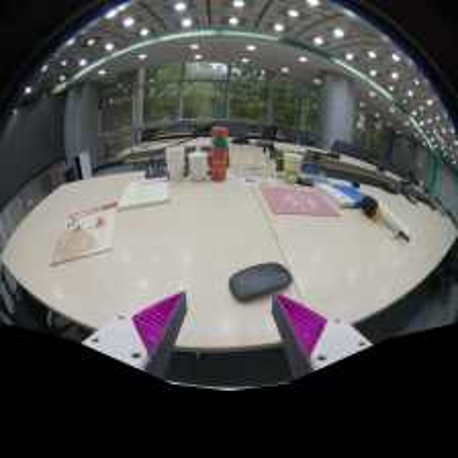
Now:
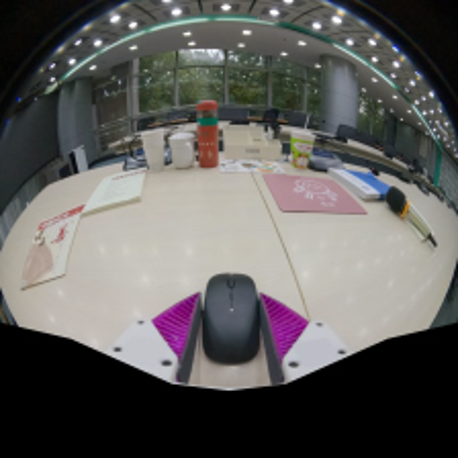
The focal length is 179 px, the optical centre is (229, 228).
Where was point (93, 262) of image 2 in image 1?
[140, 240]
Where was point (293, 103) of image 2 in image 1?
[292, 118]
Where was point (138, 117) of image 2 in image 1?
[142, 127]
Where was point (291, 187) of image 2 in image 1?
[281, 197]
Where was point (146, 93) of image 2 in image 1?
[149, 102]
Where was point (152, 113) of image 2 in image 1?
[155, 124]
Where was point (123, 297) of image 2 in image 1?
[171, 258]
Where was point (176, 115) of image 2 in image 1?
[180, 128]
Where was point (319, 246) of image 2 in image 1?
[298, 233]
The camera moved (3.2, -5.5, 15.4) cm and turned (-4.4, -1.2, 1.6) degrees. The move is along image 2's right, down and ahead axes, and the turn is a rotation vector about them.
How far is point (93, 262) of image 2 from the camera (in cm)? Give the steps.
Same point in image 1: (140, 240)
Lens distortion: too large to triangulate
Depth ≈ 23.4 cm
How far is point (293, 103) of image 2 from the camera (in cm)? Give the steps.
Same point in image 1: (292, 118)
Lens distortion: too large to triangulate
Depth ≈ 431.5 cm
